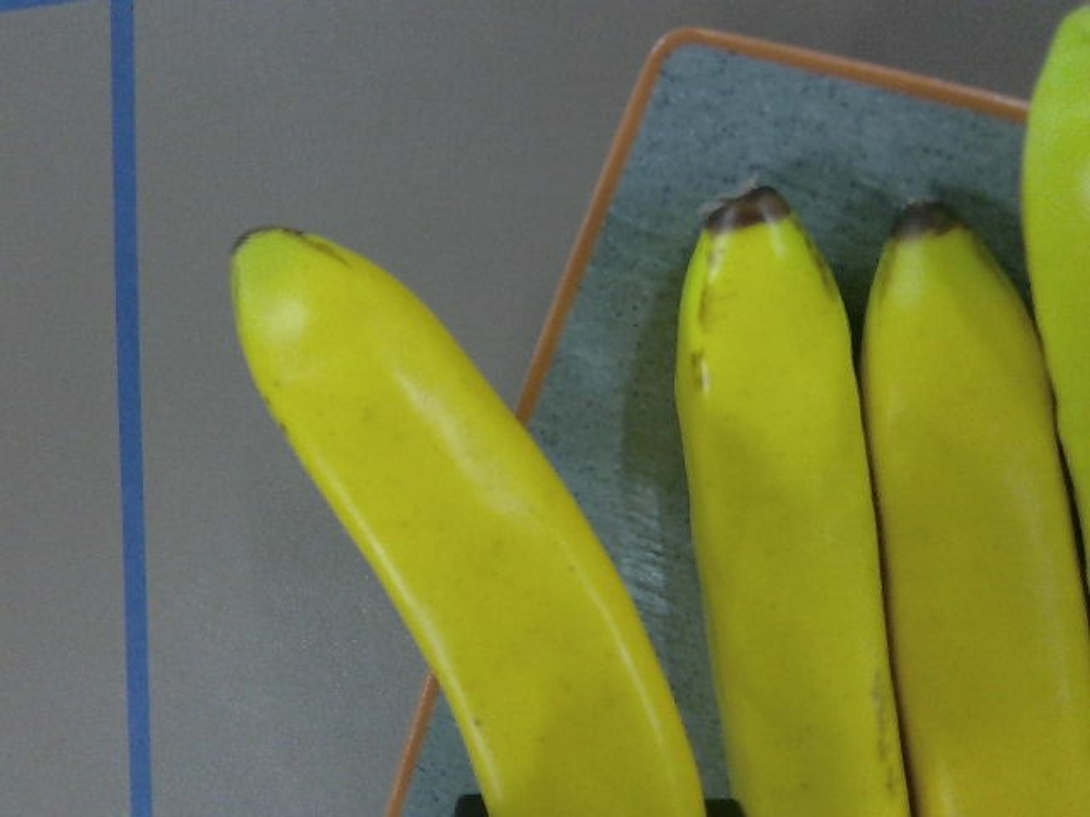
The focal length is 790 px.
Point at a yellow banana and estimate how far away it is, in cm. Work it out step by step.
Position in the image: (780, 509)
Edge pixels: (693, 520), (870, 497)
Size in the image = √((870 - 693)² + (520 - 497)²) = 178 px
Physical size ≈ 3.5 cm
Depth = focal length × physical size / size in the image = 790 × 3.5 / 178 = 15.5 cm
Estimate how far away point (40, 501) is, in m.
0.306
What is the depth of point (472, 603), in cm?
13.0
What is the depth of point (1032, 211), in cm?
13.3
